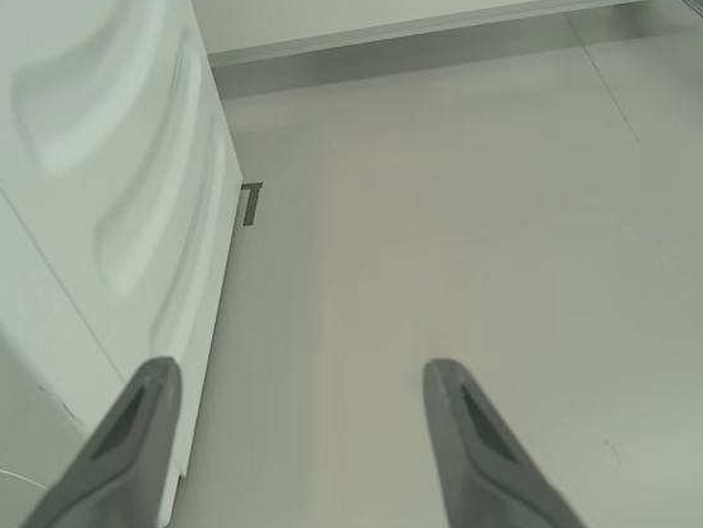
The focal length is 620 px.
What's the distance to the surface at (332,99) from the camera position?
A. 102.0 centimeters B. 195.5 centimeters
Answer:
A
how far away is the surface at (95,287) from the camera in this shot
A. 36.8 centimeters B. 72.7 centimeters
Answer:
A
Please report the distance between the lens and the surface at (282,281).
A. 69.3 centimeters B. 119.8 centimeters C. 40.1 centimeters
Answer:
A
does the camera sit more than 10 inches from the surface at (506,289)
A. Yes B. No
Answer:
A
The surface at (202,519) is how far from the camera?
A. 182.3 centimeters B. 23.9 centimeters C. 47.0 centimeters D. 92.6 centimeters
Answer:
C
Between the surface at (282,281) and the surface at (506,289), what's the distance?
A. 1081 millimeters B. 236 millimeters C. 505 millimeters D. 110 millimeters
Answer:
B
